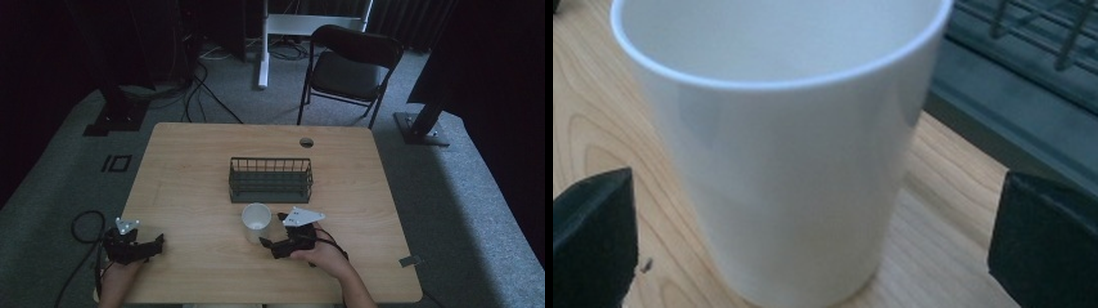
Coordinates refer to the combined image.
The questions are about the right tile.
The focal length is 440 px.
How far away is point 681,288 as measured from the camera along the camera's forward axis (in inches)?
6.09

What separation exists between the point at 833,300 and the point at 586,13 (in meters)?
0.27

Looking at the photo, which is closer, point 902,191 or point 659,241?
point 659,241

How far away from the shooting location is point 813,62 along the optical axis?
145 mm

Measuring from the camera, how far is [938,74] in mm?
215

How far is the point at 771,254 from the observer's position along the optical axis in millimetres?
118

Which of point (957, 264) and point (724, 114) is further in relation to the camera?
point (957, 264)

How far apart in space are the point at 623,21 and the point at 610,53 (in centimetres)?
19.2

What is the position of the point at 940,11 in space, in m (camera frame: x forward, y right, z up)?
(0.092, 0.022, 0.028)

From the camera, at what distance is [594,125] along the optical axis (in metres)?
0.21

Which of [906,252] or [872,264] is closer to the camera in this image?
[872,264]

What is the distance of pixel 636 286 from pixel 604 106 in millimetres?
114

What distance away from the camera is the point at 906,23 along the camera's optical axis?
120 mm

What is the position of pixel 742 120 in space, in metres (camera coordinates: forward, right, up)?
(0.080, -0.015, 0.006)

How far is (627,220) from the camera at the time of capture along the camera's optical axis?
0.08m

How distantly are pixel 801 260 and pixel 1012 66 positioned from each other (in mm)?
141

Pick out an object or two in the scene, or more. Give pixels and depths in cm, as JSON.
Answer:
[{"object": "cup", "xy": [786, 114], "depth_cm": 7.9}, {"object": "rack", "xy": [1071, 62], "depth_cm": 17.0}]

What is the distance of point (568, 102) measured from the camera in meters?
0.23
